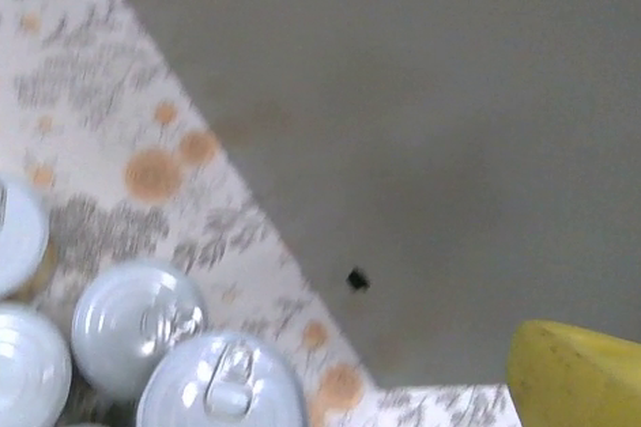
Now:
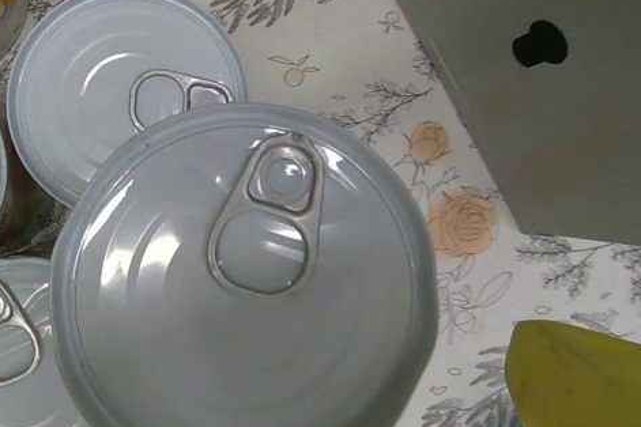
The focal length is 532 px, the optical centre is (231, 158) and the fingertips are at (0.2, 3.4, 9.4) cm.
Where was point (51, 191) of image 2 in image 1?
[96, 380]
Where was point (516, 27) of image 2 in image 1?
[346, 270]
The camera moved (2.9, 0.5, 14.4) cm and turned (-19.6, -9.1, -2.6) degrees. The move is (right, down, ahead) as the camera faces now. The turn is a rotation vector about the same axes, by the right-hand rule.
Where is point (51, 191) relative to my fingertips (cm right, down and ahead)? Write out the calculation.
Match in image 1: (96, 380)
Lens distortion: small
Corrected for the turn = (96, 380) rotated by (19.6, 9.1, 2.6) degrees = (185, 179)
Shift in x = 185 - 51 = 134 px
Pixels from centre = 185 - 231 = -46 px
Depth = (focal length * move right - pixels from centre * move ahead) / shift = (532 * 2.9 - (-46) * 14.4) / 134 = (1542.8 - (-662.4)) / 134 = 2205.2 / 134 = 16.5 cm
Right of the camera = (x - centre x) * depth / focal length = (51 - 231) * 16.5 / 532 = -5.6 cm
Down from the camera = (y - centre y) * depth / focal length = (191 - 158) * 16.5 / 532 = 1.0 cm
From the fingertips = (right, down, depth) - fingertips = (-5.6, 1.0, 16.5) - (0.2, 3.4, 9.4) = (-5.8, -2.4, 7.1) cm
If I closed now, would that point be between the fingertips? no
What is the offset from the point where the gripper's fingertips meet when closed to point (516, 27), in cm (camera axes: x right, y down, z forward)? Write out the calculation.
Match in image 1: (346, 270)
Lens distortion: small
Corrected for the turn = (346, 270) rotated by (19.6, 9.1, 2.6) degrees = (435, 94)
Shift in x = 435 - 516 = -81 px
Pixels from centre = 435 - 231 = 204 px
Depth = (focal length * move right - pixels from centre * move ahead) / shift = (532 * 2.9 - 204 * 14.4) / (-81) = (1542.8 - 2937.6) / (-81) = -1394.8 / (-81) = 17.2 cm
Right of the camera = (x - centre x) * depth / focal length = (516 - 231) * 17.2 / 532 = 9.2 cm
Down from the camera = (y - centre y) * depth / focal length = (27 - 158) * 17.2 / 532 = -4.2 cm
From the fingertips = (right, down, depth) - fingertips = (9.2, -4.2, 17.2) - (0.2, 3.4, 9.4) = (9.0, -7.6, 7.8) cm
If I closed now, would that point be between the fingertips? no
